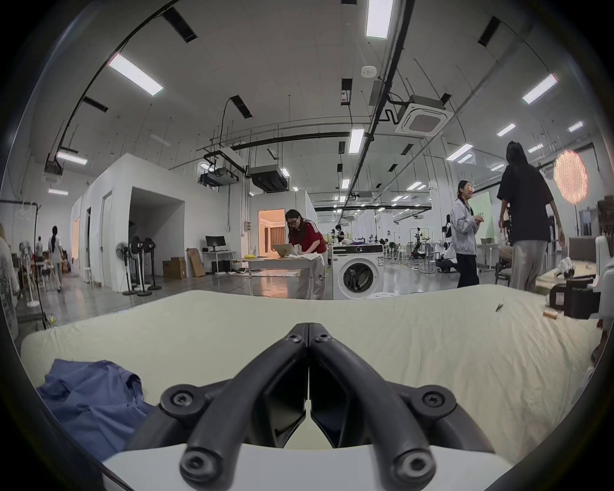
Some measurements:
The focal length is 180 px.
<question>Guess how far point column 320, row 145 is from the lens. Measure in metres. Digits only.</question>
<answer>7.255</answer>
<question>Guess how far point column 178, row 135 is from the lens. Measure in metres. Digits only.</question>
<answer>5.058</answer>
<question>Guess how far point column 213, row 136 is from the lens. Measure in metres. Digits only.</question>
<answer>5.738</answer>
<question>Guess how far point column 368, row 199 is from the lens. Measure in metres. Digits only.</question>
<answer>8.066</answer>
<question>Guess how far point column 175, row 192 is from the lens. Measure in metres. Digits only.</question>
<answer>4.229</answer>
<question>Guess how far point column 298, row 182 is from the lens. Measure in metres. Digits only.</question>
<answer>8.720</answer>
